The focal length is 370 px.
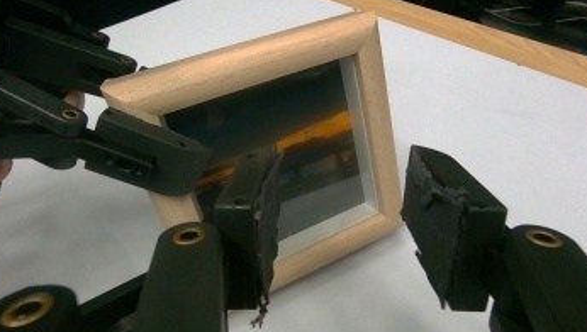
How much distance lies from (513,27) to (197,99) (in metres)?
1.82

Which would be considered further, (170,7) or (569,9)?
(569,9)

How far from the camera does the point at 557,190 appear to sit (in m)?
0.23

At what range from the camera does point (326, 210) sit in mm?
197

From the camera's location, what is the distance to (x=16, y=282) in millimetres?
219

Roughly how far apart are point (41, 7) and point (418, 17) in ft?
1.37

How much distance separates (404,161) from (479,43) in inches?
9.45

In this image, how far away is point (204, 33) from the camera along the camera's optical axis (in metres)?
0.42

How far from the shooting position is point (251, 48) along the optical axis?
152mm

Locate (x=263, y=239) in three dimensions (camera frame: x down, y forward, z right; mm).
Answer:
(17, 84, -7)

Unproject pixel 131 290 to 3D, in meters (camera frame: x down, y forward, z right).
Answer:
(0.024, 0.073, -0.031)

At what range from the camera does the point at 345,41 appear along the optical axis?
0.16 meters

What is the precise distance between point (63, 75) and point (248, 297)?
0.14m

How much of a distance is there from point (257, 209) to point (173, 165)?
68 millimetres

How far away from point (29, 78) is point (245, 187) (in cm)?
13.1

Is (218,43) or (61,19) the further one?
(218,43)

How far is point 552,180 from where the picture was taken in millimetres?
240

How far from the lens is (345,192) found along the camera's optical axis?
0.20m

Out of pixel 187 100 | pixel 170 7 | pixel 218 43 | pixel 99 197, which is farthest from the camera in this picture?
pixel 170 7

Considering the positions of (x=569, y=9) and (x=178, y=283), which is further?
(x=569, y=9)

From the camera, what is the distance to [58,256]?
0.23m

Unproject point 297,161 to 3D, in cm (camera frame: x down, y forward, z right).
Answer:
(-0.2, 18.1, 0.2)

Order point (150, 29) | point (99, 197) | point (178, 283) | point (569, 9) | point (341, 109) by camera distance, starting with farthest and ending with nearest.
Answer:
point (569, 9) → point (150, 29) → point (99, 197) → point (341, 109) → point (178, 283)
